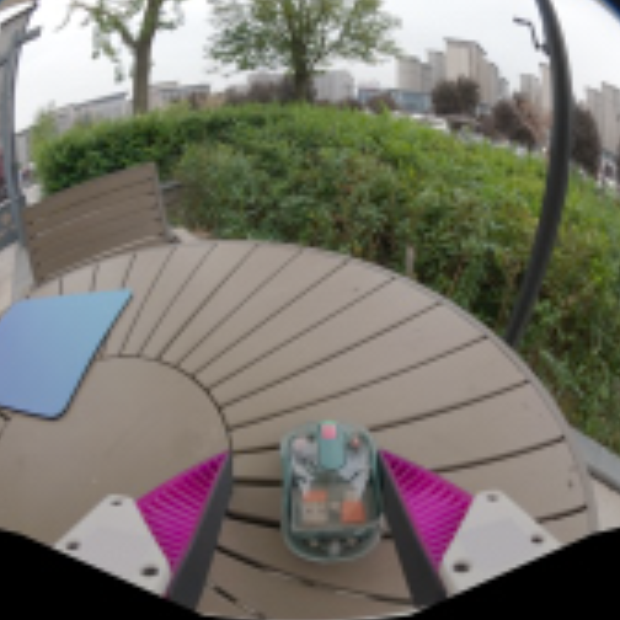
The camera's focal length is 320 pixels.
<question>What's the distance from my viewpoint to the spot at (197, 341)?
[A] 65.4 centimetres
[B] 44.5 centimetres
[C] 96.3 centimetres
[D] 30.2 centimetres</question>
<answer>D</answer>
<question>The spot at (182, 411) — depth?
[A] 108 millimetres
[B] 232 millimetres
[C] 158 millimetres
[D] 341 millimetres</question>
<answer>B</answer>
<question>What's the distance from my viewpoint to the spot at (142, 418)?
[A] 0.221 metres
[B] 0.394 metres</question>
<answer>A</answer>
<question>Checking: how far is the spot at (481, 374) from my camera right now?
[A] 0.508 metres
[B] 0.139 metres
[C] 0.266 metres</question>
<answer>C</answer>
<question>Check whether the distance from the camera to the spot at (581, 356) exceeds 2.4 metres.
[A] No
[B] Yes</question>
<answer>A</answer>
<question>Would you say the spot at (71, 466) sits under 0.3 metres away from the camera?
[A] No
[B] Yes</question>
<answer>B</answer>
